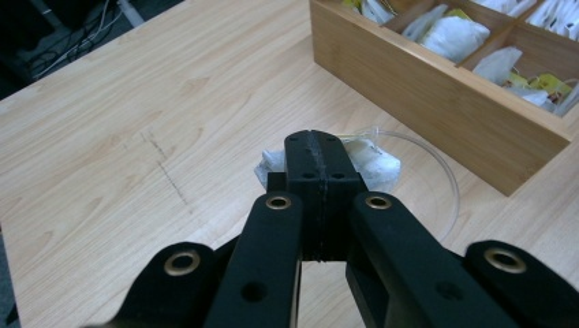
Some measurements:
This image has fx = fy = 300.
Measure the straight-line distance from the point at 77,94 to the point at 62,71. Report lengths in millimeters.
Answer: 66
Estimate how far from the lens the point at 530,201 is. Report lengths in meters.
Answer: 0.223
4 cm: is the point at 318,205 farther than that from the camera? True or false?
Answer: True.
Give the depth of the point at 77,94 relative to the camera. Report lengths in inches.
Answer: 14.6
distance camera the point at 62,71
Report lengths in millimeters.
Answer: 402
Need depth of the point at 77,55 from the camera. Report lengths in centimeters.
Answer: 164.2
